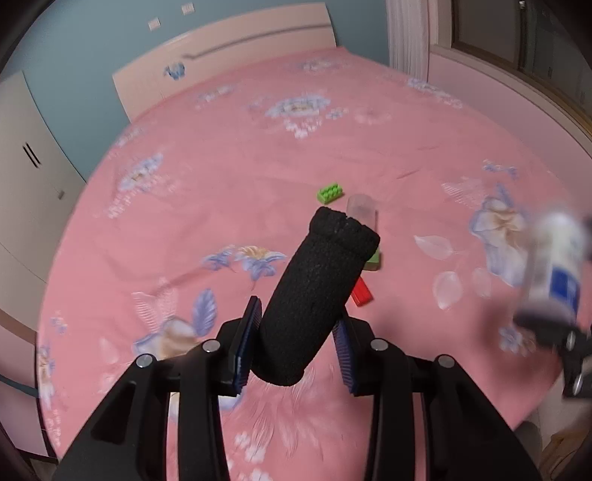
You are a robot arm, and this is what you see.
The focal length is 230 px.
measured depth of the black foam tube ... 0.090 meters.
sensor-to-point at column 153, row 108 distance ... 1.315 meters.
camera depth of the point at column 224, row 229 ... 0.405 meters.
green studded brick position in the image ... column 329, row 193
